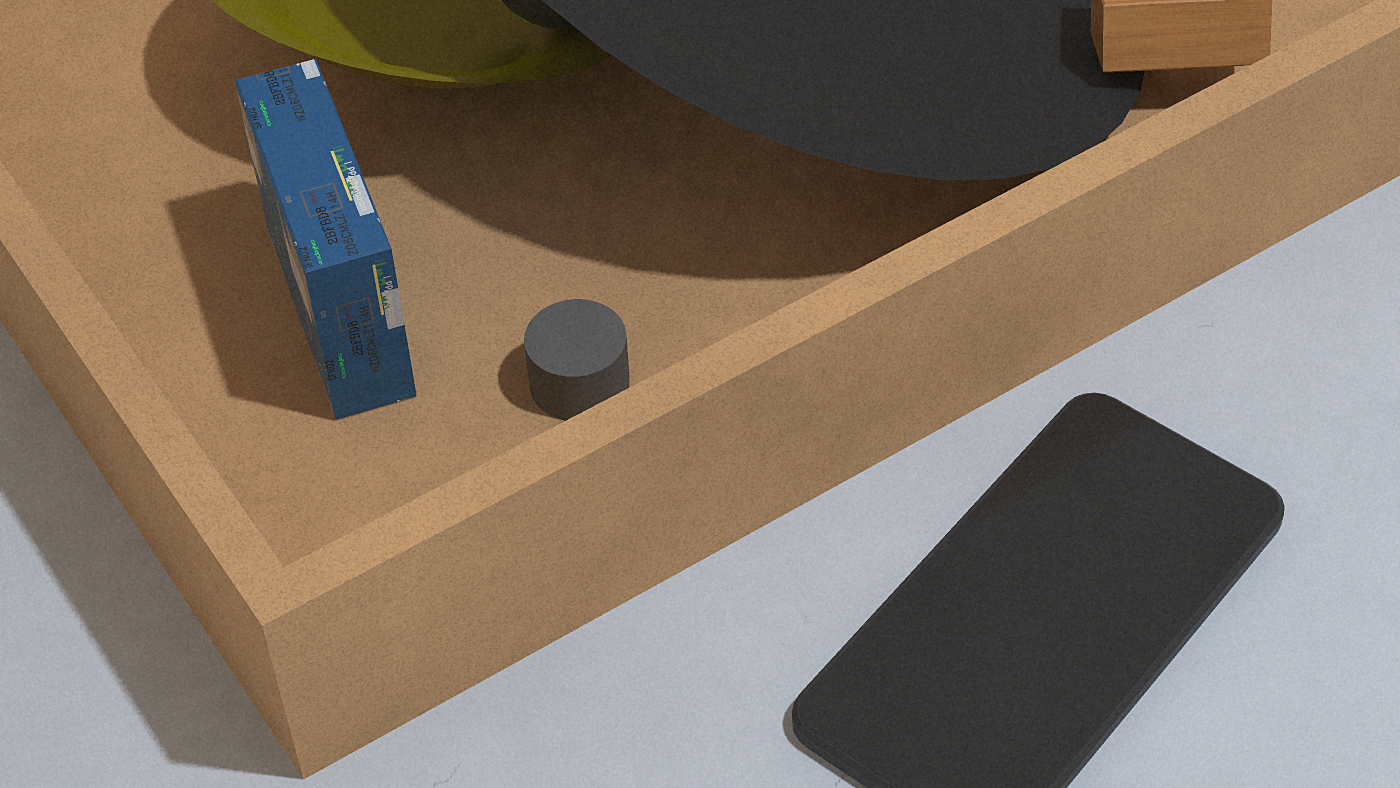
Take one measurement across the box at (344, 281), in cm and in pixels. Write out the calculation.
True size: about 10.8 cm
Endpoints: (269, 71), (388, 403)
Size in the image = sqrt((388 - 269)^2 + (403 - 71)^2) = 353 px
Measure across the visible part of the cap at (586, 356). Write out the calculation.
True size: about 3.0 cm
Endpoints: (527, 364), (627, 352)
Size in the image = sqrt((627 - 527)^2 + (364 - 352)^2) = 101 px
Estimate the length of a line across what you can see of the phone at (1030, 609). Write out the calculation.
True size: about 7.6 cm
Endpoints: (948, 533), (1134, 704)
Size in the image = sqrt((1134 - 948)^2 + (704 - 533)^2) = 253 px
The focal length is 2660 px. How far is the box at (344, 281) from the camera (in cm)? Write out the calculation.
Distance = focal length * true size / size in the image = 2660 * 10.8 / 353 = 81.4 cm
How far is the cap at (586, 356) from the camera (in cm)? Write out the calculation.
Distance = focal length * true size / size in the image = 2660 * 3.0 / 101 = 79.0 cm
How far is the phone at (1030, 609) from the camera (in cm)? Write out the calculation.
Distance = focal length * true size / size in the image = 2660 * 7.6 / 253 = 79.9 cm
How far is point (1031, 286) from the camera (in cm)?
78.9
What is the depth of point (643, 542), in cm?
76.0
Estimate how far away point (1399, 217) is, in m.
0.86
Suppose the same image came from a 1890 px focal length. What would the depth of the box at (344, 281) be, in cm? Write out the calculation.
Distance = focal length * true size / size in the image = 1890 * 10.8 / 353 = 57.8 cm
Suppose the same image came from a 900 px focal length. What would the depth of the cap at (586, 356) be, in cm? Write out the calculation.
Distance = focal length * true size / size in the image = 900 * 3.0 / 101 = 26.7 cm
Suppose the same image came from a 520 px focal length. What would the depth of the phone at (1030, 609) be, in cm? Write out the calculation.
Distance = focal length * true size / size in the image = 520 * 7.6 / 253 = 15.6 cm
